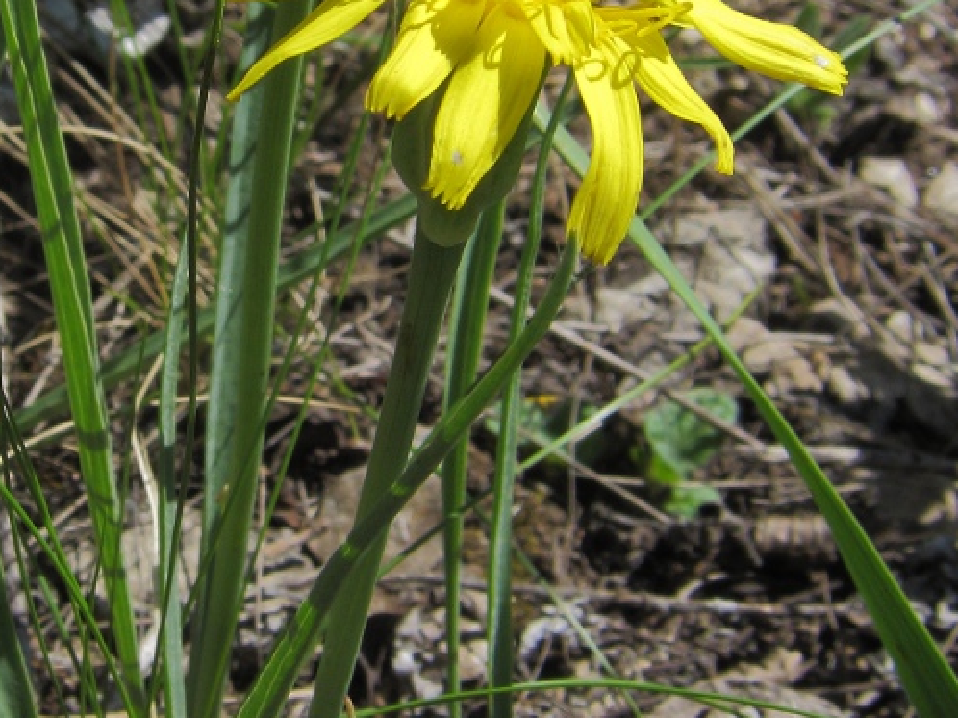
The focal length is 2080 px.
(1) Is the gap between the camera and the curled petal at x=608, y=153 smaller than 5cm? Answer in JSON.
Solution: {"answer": false}
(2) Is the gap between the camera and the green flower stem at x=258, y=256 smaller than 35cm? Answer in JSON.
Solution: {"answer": true}
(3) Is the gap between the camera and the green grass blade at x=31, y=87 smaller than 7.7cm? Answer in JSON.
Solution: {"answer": false}
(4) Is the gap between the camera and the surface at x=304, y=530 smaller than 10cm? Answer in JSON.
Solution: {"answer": false}
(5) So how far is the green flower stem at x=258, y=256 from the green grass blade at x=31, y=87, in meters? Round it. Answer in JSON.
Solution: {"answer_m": 0.02}
